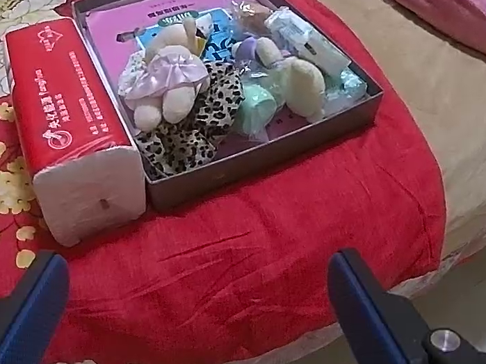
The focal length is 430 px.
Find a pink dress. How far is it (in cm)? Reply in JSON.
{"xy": [164, 84], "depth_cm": 31.3}
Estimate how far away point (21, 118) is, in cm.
29.0
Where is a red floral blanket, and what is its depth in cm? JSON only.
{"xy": [240, 268], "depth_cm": 29.7}
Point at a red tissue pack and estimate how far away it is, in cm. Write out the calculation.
Position in the image: (67, 115)
Edge pixels: (21, 145), (122, 115)
Apparent size = √((122 − 21)² + (145 − 115)²) = 105 px
Real size ≈ 7.3 cm
Depth = focal length × real size ÷ apparent size = 430 × 7.3 ÷ 105 = 29.9 cm
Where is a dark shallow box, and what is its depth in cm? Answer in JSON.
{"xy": [369, 101], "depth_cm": 35.5}
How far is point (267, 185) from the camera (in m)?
0.336
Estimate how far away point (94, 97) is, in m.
0.300
